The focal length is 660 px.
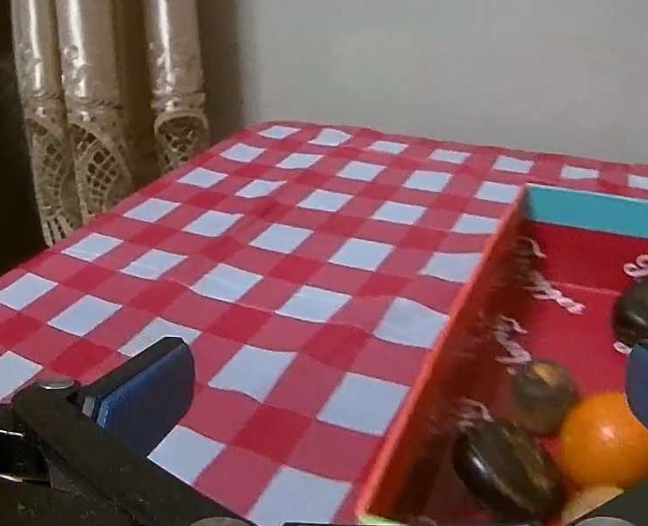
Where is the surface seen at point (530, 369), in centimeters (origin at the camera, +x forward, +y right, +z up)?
(25.4, 8.1, -4.4)

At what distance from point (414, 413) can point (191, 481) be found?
10.0 cm

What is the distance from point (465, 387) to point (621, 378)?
0.081m

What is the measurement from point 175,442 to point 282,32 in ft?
1.671

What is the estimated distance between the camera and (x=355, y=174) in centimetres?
52.0

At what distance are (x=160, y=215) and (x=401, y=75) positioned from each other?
0.295 meters

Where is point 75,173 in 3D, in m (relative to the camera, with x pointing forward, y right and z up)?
(0.657, -0.264, 0.087)

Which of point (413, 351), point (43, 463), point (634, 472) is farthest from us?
point (413, 351)

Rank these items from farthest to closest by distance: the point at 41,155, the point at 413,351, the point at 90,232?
the point at 41,155
the point at 90,232
the point at 413,351

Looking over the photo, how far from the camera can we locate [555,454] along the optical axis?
0.241 metres

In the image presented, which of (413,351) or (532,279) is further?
(532,279)

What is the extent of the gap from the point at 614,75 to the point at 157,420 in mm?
540

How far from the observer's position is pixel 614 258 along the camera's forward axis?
335 millimetres

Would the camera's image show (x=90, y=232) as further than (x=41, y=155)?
No

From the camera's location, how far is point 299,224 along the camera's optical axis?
0.444 m

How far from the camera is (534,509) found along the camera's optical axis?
7.89 inches

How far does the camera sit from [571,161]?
531mm

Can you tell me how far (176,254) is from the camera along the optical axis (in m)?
0.410

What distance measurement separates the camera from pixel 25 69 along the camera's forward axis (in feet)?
2.041

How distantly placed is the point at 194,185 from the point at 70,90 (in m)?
0.213

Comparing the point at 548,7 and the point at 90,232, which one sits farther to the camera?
the point at 548,7

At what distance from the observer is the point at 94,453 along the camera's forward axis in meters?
0.082

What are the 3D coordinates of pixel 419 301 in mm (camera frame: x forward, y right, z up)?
(352, 51, -21)
